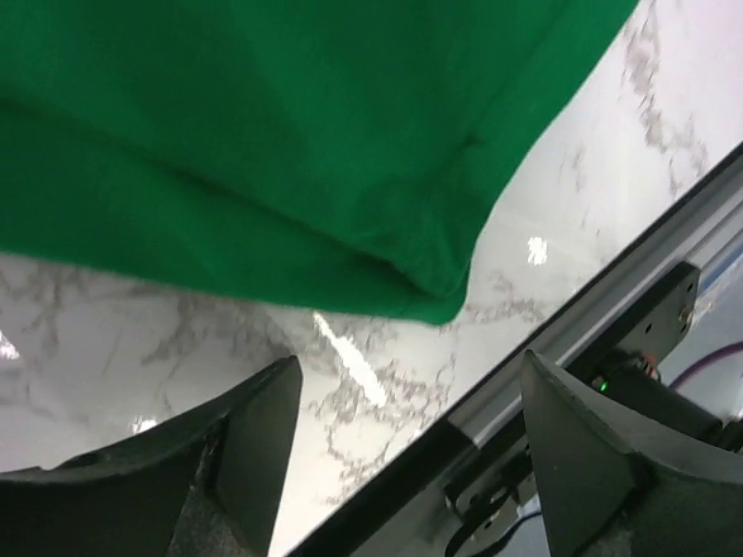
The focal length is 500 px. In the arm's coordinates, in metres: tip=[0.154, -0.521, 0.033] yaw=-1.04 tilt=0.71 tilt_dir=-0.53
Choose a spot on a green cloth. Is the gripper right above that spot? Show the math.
Green cloth: at (296, 152)
Where the gripper would land: (367, 334)
Offset right in the image ≈ -0.020 m
Offset up in the image ≈ 0.064 m
Image right, in the arm's axes = (cos(yaw), sin(yaw)) = (cos(-1.04), sin(-1.04)) = (0.506, -0.862)
Image up, in the arm's axes = (-sin(yaw), cos(yaw)) = (0.862, 0.506)
Move = offset right × image right + offset up × image up = -0.020 × (0.506, -0.862) + 0.064 × (0.862, 0.506) = (0.045, 0.050) m
Goal = tip + move = (0.154, -0.521) + (0.045, 0.050) = (0.199, -0.471) m
Distance to move = √(0.045² + 0.050²) = 0.067 m
Lined up (within 0.02 m)? 0.067 ≥ 0.02, so no
